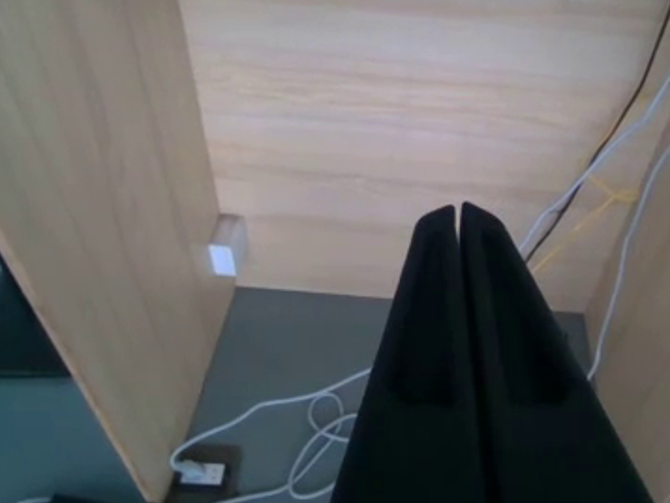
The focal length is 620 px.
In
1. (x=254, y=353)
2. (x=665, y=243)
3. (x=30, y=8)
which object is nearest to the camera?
(x=30, y=8)

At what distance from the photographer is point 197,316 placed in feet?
3.648

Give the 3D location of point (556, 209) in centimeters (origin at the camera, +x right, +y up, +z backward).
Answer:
(37.9, 7.0, -105.0)

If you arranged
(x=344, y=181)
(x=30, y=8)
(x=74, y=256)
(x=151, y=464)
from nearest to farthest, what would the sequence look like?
1. (x=30, y=8)
2. (x=74, y=256)
3. (x=151, y=464)
4. (x=344, y=181)

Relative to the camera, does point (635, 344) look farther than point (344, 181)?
No

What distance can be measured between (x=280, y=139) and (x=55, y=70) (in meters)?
0.437

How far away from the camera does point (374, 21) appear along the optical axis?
2.889 feet

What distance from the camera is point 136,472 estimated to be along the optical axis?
0.935m

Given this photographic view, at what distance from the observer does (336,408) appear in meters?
1.142

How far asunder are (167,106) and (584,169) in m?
0.640

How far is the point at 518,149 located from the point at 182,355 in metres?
0.633

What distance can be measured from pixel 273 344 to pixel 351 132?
450 mm

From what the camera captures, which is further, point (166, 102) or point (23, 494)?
point (23, 494)

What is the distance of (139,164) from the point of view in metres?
0.837

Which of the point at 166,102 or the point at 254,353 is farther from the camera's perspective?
the point at 254,353

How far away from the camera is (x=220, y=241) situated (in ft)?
3.725

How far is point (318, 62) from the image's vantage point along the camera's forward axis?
3.071 ft

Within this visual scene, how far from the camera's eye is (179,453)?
1.094 metres

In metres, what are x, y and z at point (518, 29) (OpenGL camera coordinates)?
(0.254, 0.307, -0.853)

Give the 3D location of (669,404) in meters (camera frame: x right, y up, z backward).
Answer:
(0.467, -0.216, -0.837)

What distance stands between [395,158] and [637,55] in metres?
0.396

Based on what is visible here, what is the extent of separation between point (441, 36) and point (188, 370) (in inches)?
26.47

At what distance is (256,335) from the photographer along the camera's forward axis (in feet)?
4.081
